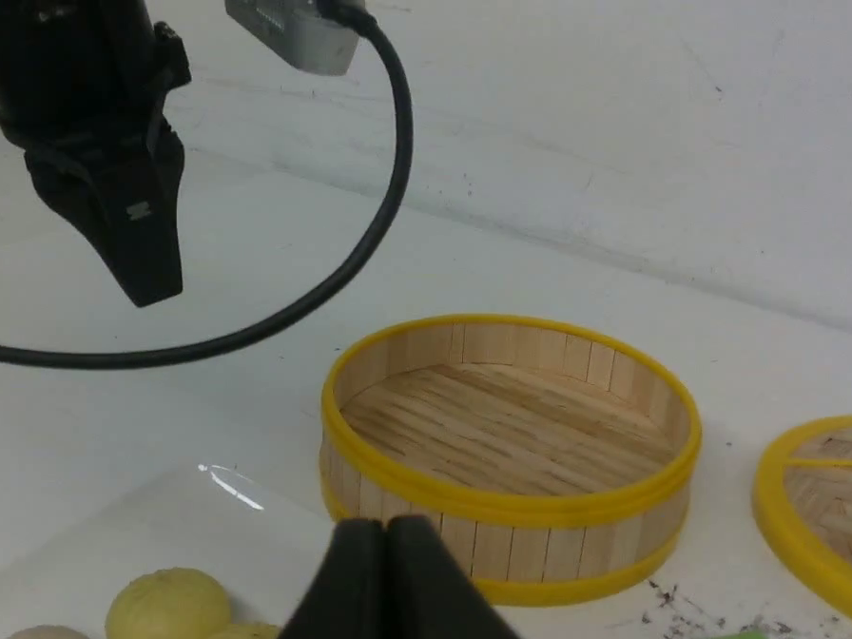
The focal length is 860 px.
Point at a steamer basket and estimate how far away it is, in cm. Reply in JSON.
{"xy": [513, 429], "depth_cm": 55.2}
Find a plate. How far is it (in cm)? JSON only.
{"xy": [204, 521], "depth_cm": 49.1}
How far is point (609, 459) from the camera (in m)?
0.513
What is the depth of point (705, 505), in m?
0.531
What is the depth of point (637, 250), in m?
0.872
